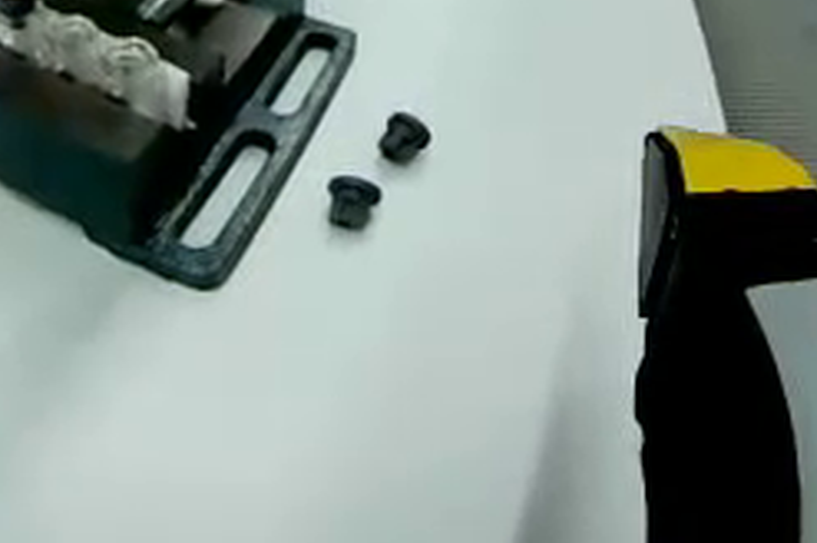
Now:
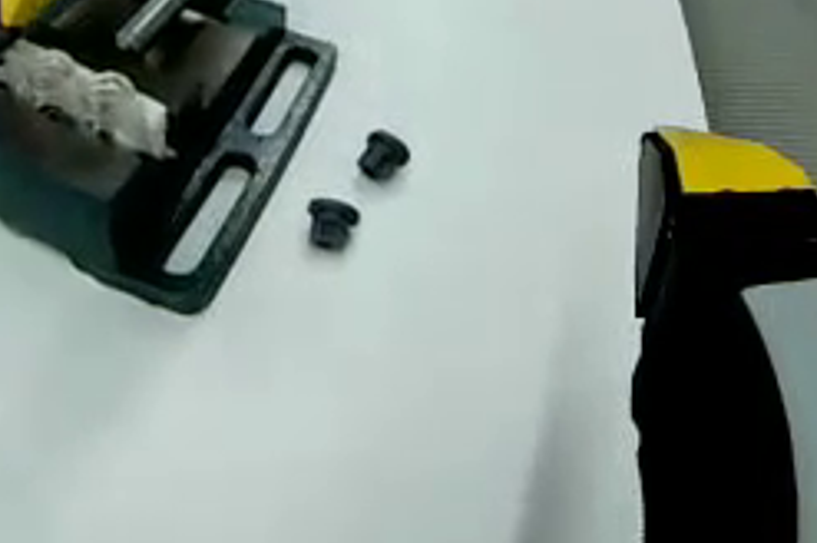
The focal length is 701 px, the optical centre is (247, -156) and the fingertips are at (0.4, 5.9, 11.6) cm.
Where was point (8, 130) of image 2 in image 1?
[27, 91]
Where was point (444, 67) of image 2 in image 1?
[463, 58]
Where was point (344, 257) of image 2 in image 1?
[363, 236]
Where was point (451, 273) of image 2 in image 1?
[470, 254]
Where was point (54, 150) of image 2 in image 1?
[74, 112]
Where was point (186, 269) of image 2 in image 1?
[203, 244]
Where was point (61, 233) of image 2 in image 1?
[76, 203]
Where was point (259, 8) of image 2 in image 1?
out of view
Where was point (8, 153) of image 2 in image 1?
[25, 114]
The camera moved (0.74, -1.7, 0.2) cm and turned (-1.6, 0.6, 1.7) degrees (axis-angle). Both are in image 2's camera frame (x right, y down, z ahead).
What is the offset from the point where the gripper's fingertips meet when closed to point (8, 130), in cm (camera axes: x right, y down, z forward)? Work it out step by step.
In image 1: (27, 91)
Lens distortion: too large to triangulate
Depth ≈ 20.0 cm
Right of the camera ≈ -7.6 cm
Down from the camera ≈ 9.1 cm
From the fingertips = (right, down, depth) − fingertips = (-7.6, 9.1, 20.0) − (0.4, 5.9, 11.6) = (-8.0, 3.2, 8.4) cm
Is that point where the fingertips would close? no
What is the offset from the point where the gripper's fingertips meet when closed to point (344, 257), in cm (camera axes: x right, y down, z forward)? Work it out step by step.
In image 1: (363, 236)
Lens distortion: too large to triangulate
Depth ≈ 21.1 cm
Right of the camera ≈ 3.4 cm
Down from the camera ≈ 14.3 cm
From the fingertips = (right, down, depth) − fingertips = (3.4, 14.3, 21.1) − (0.4, 5.9, 11.6) = (3.0, 8.4, 9.5) cm
Is that point where the fingertips would close? no
